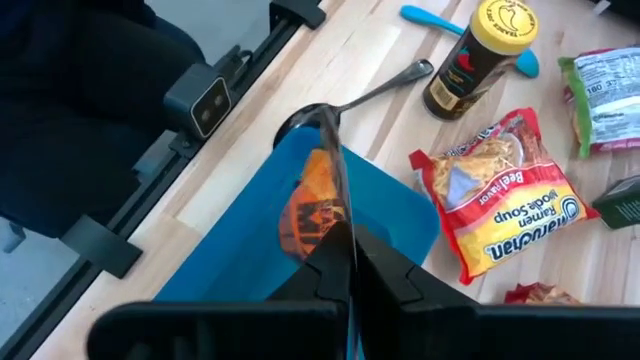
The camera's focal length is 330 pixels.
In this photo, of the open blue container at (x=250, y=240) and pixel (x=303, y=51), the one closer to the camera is the open blue container at (x=250, y=240).
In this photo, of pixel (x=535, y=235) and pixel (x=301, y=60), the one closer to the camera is pixel (x=535, y=235).
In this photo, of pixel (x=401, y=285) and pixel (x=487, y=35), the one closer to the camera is pixel (x=401, y=285).
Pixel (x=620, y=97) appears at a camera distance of 13 inches.
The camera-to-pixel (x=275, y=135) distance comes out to 12 inches.
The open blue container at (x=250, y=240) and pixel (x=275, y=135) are 4 inches apart.
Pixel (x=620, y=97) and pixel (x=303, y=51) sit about 13 inches from each other.
